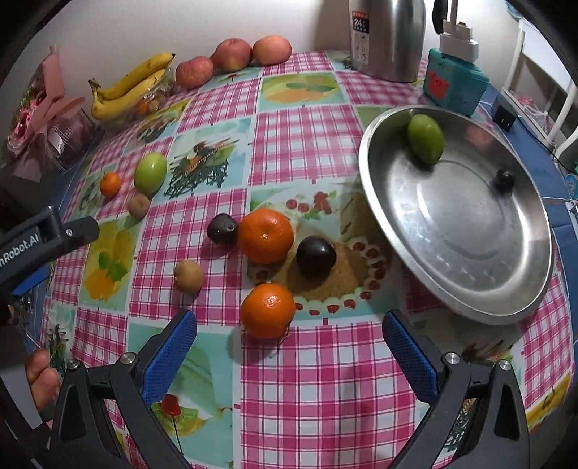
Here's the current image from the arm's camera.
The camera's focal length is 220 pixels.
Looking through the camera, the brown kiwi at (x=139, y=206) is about 7.8 inches away.
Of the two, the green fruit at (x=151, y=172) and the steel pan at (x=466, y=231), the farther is the green fruit.
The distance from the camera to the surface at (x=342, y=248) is 6.5 inches.
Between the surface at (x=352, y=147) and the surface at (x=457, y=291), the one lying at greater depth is the surface at (x=352, y=147).
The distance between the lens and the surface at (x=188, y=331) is 3.9 inches.
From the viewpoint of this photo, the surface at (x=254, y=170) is 8.2 inches away.
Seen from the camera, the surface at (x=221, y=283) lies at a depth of 6.7 inches.
